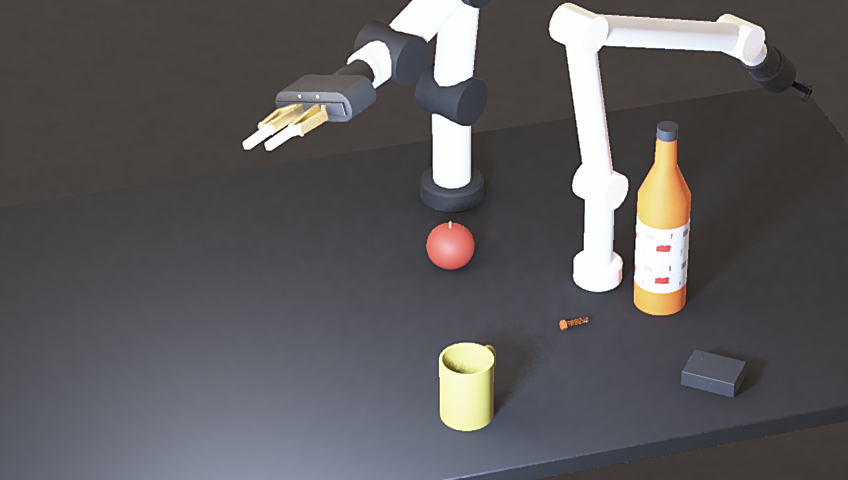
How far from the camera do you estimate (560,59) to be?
563.6cm

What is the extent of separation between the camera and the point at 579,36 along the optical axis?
137.07 inches

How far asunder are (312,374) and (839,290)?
79.8 centimetres

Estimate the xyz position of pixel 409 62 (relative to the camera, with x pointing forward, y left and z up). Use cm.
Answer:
(374.9, 2.1, 26.2)

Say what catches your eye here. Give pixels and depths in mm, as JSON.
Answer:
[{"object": "box", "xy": [714, 373], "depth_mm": 3566}]

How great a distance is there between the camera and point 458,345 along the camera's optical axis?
3511mm

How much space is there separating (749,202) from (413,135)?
1.517m

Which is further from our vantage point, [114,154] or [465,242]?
[114,154]

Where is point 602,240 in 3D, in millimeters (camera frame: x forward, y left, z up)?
(3738, -262, -1)

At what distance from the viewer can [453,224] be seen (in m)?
3.812

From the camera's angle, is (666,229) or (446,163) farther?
(446,163)

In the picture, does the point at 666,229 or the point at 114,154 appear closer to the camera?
the point at 666,229

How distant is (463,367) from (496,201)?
0.509 metres

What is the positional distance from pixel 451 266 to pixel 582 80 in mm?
406

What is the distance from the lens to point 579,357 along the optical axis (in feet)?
11.947

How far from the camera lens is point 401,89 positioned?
5538mm

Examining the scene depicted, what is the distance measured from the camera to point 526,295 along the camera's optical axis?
3770 mm

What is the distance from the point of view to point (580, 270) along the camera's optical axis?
148.28 inches
